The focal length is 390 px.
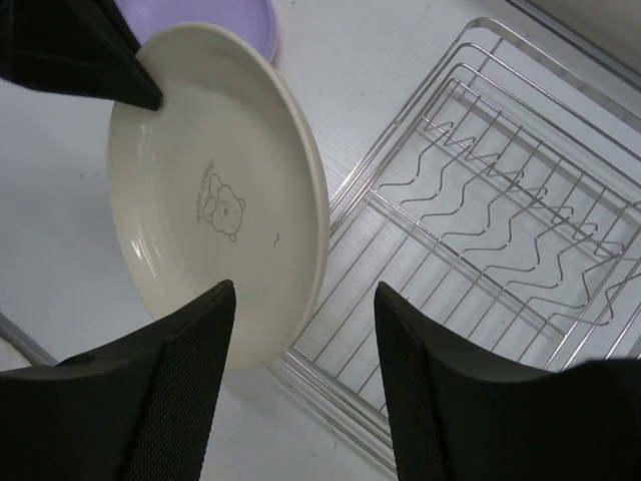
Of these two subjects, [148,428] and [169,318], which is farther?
[169,318]

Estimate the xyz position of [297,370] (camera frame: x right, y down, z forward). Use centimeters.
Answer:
(-2.7, 14.4, 45.7)

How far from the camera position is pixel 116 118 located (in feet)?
0.855

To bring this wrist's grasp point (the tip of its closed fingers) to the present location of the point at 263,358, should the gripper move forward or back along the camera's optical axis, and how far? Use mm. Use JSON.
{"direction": "forward", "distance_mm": 69}

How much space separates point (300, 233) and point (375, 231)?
275mm

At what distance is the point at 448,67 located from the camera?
48.9 cm

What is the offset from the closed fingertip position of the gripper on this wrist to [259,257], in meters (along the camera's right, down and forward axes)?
(-0.029, -0.010, 0.079)

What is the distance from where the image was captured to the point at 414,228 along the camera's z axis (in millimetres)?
467

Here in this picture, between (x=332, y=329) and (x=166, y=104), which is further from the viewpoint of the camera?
(x=332, y=329)

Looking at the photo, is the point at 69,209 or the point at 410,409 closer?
the point at 410,409

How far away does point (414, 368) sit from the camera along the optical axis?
0.289 ft

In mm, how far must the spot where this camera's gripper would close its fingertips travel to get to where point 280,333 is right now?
75

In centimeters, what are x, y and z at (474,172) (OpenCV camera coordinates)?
(18.6, -8.9, 47.3)

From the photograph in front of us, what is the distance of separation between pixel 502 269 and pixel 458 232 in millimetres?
67

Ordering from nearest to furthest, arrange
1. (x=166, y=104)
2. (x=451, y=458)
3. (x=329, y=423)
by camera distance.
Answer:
(x=451, y=458), (x=166, y=104), (x=329, y=423)

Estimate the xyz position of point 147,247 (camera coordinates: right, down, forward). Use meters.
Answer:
(-0.128, 0.000, 0.289)

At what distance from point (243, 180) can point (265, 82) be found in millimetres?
58

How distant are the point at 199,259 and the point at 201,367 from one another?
16.6 centimetres

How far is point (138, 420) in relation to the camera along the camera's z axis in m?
0.071

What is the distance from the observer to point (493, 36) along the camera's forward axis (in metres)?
0.488

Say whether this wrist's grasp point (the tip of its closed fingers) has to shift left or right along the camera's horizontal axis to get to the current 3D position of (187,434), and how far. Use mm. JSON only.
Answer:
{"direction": "left", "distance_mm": 27}

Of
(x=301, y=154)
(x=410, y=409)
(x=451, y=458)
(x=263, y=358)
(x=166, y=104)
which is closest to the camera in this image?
(x=451, y=458)

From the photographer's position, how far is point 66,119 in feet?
1.616

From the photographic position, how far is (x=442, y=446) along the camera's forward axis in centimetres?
6.9

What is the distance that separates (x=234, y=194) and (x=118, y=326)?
327 mm

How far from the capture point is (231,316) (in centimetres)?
14.7

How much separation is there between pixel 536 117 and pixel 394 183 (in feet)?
0.639
